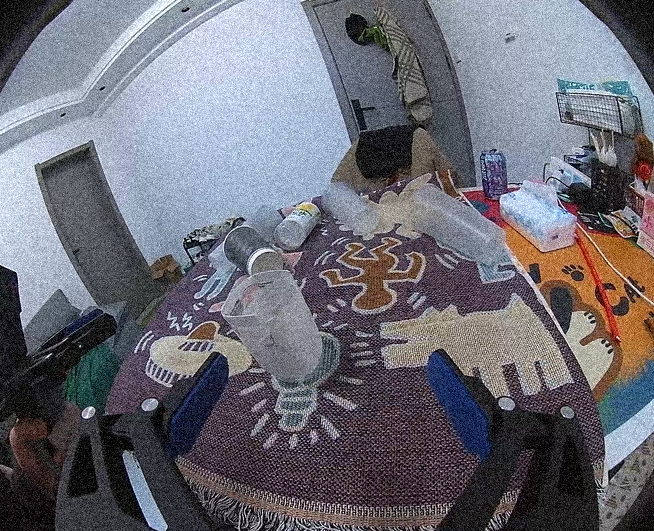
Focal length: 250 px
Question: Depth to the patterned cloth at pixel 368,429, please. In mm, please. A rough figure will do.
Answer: 179

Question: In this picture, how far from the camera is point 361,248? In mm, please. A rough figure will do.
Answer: 448

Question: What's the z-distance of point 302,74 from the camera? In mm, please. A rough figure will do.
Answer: 1425

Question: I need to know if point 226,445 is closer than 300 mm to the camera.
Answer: Yes

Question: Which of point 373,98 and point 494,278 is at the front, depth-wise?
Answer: point 494,278

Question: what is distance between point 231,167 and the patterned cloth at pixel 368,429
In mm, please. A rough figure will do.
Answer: 2092

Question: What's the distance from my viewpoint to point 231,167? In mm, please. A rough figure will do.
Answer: 1856

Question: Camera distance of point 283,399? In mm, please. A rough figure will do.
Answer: 228

